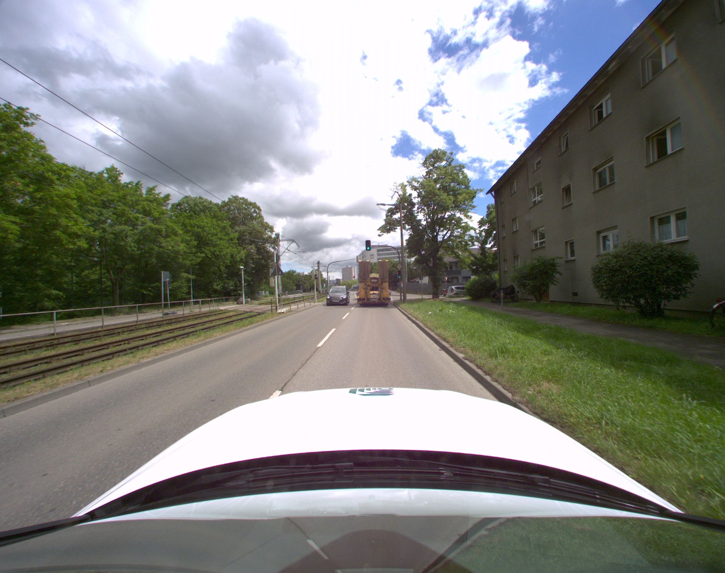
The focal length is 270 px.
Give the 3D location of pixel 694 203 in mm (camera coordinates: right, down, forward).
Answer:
(9611, -2361, 7977)

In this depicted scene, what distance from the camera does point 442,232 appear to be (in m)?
24.5

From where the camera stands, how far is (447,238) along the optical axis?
25655 mm

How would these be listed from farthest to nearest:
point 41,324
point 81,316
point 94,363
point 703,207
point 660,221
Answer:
point 81,316, point 41,324, point 660,221, point 703,207, point 94,363

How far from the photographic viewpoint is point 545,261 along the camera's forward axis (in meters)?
13.8

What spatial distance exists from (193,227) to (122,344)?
2879 centimetres

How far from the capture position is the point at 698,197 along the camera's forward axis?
25.8ft

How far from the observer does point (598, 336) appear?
18.1ft

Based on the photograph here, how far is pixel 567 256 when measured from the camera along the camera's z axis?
46.3 ft

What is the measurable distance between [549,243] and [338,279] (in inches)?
2410

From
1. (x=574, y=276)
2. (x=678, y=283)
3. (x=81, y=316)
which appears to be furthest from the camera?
(x=81, y=316)

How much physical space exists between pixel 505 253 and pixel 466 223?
4.87m

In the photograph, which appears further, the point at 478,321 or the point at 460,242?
the point at 460,242

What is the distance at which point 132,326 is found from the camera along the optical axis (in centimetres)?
1363

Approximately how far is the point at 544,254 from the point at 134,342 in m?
20.3

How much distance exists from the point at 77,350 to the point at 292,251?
80.0ft

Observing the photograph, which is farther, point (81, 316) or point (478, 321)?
point (81, 316)

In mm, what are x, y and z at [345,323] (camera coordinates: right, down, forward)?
(-945, 1602, 11399)

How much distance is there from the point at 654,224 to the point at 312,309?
1715cm

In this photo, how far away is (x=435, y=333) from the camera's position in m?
7.97

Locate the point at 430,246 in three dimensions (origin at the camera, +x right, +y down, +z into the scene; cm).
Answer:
(611, -372, 2646)

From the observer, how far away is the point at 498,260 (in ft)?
77.3
